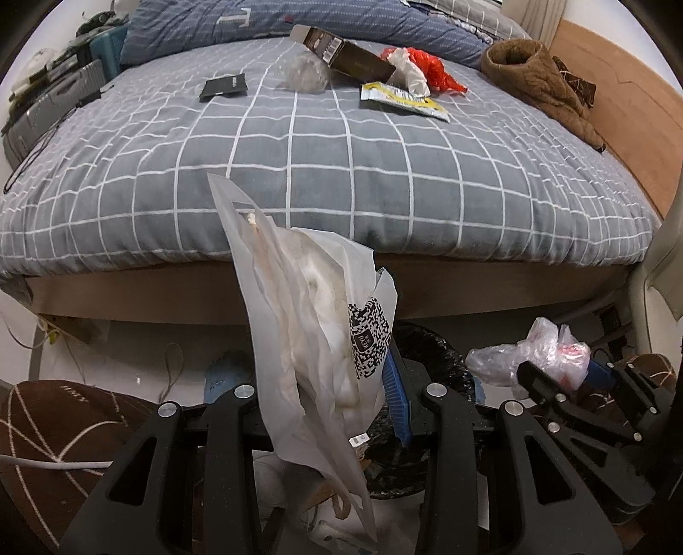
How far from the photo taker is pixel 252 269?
6.9cm

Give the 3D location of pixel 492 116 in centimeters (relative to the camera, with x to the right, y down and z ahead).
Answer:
(25.6, -27.5, 31.9)

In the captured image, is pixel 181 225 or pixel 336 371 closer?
pixel 336 371

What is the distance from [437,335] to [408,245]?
237 millimetres

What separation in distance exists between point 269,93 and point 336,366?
314 millimetres

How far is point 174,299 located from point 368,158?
0.288 meters

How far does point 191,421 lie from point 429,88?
460 millimetres

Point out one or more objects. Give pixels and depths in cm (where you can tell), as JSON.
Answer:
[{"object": "brown box", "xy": [345, 53]}, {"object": "yellow-white wrapper", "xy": [401, 98], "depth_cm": 25.7}, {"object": "white cable", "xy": [56, 464]}, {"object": "black packet", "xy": [224, 87], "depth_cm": 24.4}, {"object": "white plastic bag", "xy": [307, 341], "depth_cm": 8.0}, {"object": "brown garment", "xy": [542, 81]}]

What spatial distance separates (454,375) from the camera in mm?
370

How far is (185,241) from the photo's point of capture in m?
0.188

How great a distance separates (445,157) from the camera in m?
0.201

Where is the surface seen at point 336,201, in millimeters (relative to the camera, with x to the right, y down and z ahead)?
(-2, -59, 189)

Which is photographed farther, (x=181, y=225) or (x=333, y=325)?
(x=181, y=225)

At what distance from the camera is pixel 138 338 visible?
0.576 metres

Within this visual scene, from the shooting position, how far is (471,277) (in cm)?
30.4

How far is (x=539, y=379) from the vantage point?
0.121 meters

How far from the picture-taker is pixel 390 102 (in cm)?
23.3

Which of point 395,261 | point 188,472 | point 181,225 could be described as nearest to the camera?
point 188,472
